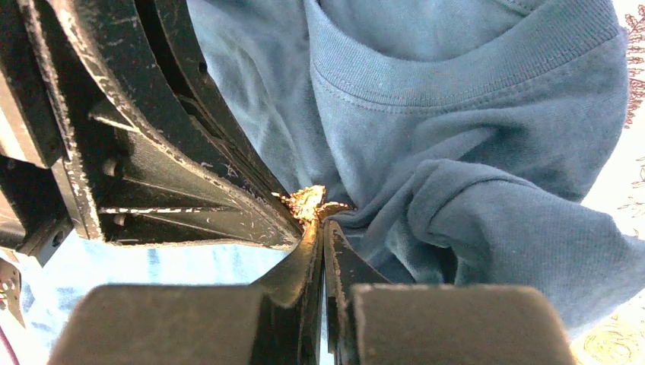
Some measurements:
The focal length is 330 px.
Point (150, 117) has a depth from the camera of 8.9 centimetres.
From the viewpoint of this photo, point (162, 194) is 12.2 centimetres away.
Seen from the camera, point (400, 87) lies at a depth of 12.8 centimetres.
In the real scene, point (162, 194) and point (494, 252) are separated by 11.4 centimetres, point to point.
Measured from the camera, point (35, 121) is 7.9 centimetres away.
